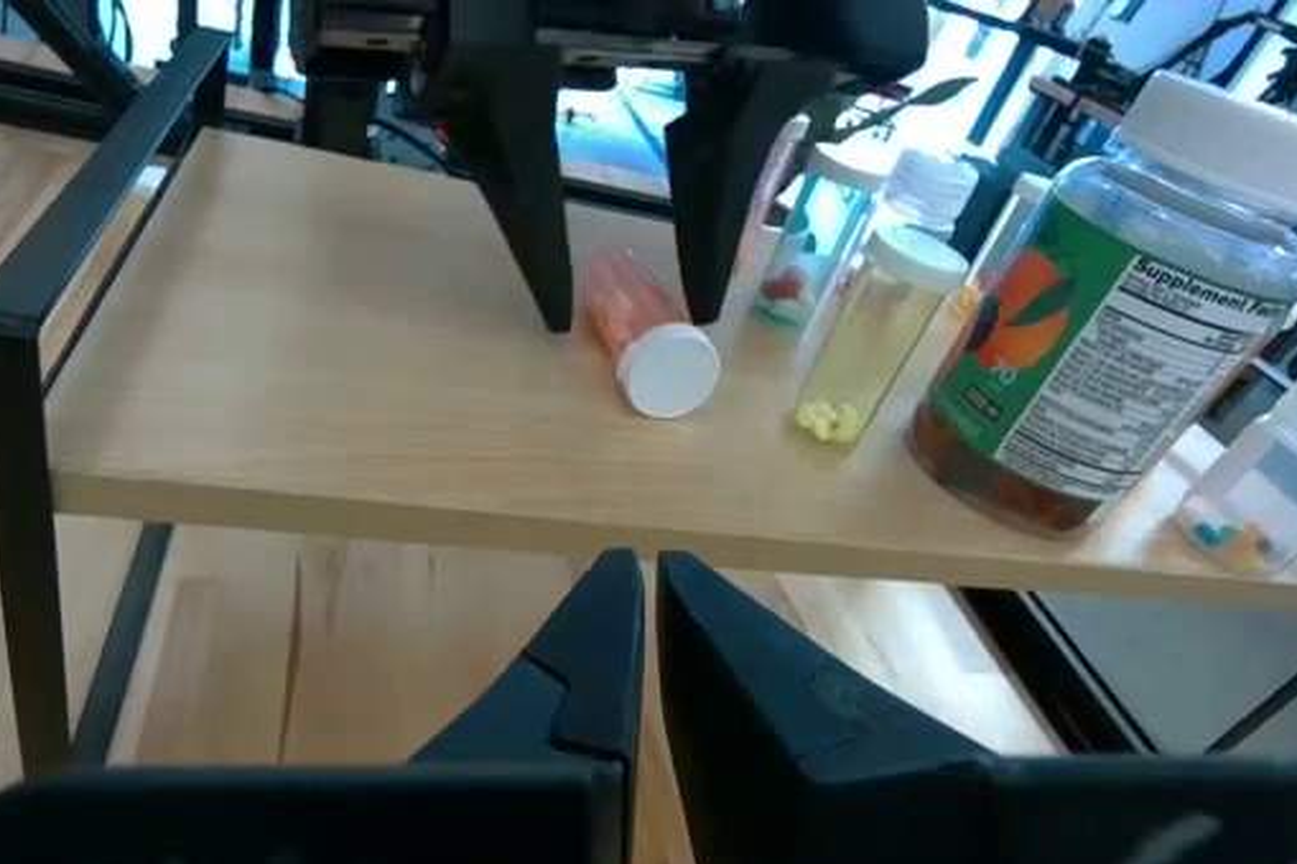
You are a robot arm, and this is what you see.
width of the wide jar in scene: 2.3 inches
the wide jar depth (from camera): 7.9 inches
